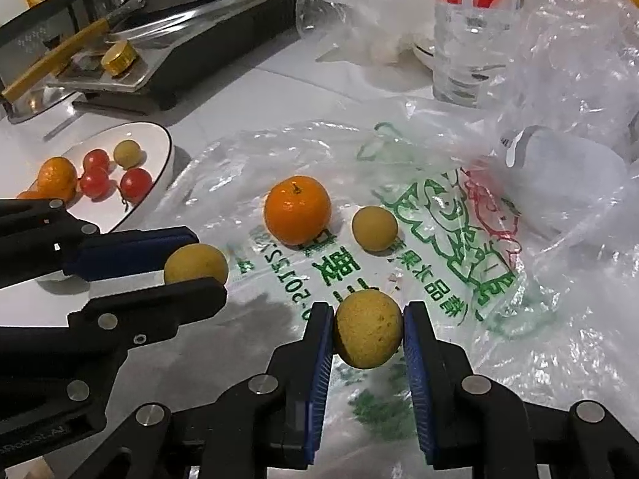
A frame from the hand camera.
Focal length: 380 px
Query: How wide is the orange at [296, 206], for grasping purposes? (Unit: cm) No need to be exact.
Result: Somewhere near 4 centimetres.
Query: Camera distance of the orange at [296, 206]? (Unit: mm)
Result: Around 207 millimetres.
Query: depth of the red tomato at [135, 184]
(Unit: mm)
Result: Depth: 243 millimetres.
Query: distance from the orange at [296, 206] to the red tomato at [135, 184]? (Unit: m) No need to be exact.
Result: I get 0.14 metres.
